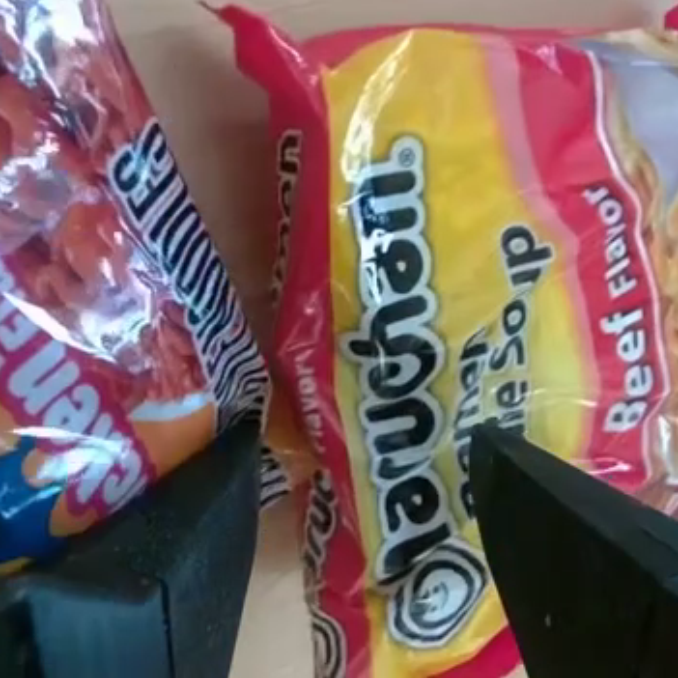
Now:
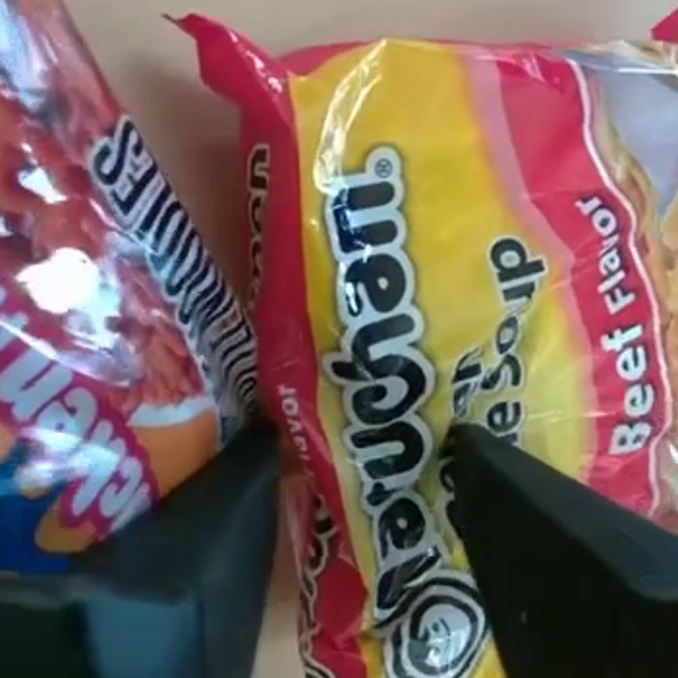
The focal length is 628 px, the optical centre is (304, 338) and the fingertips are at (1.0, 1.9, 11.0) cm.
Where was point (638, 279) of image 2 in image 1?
[640, 266]
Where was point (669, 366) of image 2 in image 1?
[666, 348]
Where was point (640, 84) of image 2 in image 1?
[653, 76]
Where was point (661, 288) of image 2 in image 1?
[661, 275]
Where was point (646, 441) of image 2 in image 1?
[640, 418]
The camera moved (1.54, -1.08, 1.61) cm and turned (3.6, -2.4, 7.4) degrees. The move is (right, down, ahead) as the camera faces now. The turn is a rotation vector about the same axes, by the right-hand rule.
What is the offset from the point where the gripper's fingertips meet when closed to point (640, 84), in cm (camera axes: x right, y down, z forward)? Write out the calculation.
Same point in image 1: (653, 76)
Lens distortion: too large to triangulate
Depth ≈ 13.1 cm
Right of the camera = (x − centre x) × depth / focal length = (640 − 304) × 13.1 / 628 = 7.0 cm
Down from the camera = (y − centre y) × depth / focal length = (84 − 338) × 13.1 / 628 = -5.3 cm
From the fingertips = (right, down, depth) − fingertips = (7.0, -5.3, 13.1) − (1.0, 1.9, 11.0) = (6.0, -7.2, 2.1) cm
If I closed now, would that point be between the fingertips? no
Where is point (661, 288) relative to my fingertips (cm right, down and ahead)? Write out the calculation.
Same point in image 1: (661, 275)
Lens distortion: small
Without the rotation = (661, 275) rotated by (-3.6, 2.4, -7.4) degrees = (685, 266)
Disparity in x = 685 − 661 = 24 px
Pixels from centre = 685 − 304 = 381 px
Depth = (focal length × move right − pixels from centre × move ahead) / disparity = (628 × 1.54 − 381 × 1.61) / 24 = (967.12 − 613.41) / 24 = 353.71 / 24 = 14.7 cm
Right of the camera = (x − centre x) × depth / focal length = (661 − 304) × 14.7 / 628 = 8.4 cm
Down from the camera = (y − centre y) × depth / focal length = (288 − 338) × 14.7 / 628 = -1.2 cm
From the fingertips = (right, down, depth) − fingertips = (8.4, -1.2, 14.7) − (1.0, 1.9, 11.0) = (7.4, -3.1, 3.7) cm
If I closed now, would that point be between the fingertips? no
